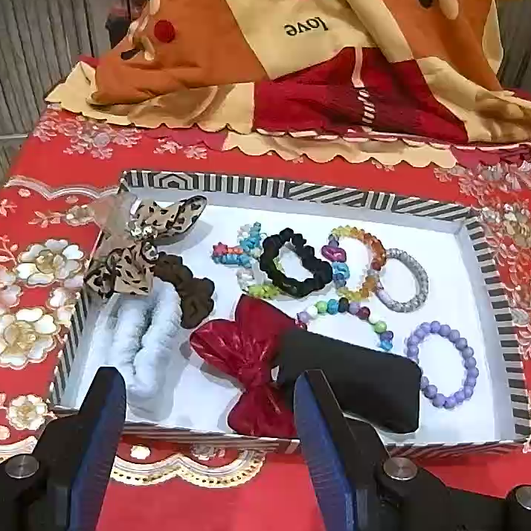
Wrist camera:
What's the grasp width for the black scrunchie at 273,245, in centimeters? 5.9 cm
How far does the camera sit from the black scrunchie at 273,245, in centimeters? 36.9 cm
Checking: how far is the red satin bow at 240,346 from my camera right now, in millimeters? 309 mm
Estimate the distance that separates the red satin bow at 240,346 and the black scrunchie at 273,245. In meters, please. 0.099 m
